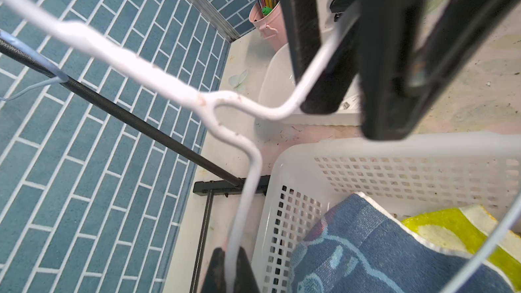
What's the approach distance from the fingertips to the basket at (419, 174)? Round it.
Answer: 11 cm
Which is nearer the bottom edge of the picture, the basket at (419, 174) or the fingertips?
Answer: the fingertips
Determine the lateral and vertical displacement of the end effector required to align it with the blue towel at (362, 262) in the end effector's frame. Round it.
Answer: right 14 cm, down 13 cm
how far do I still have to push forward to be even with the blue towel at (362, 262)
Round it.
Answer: 8 cm
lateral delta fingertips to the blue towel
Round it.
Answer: right 14 cm
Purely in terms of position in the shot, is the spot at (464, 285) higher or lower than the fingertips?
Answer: lower
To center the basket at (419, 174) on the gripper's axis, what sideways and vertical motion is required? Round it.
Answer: right 18 cm, down 5 cm
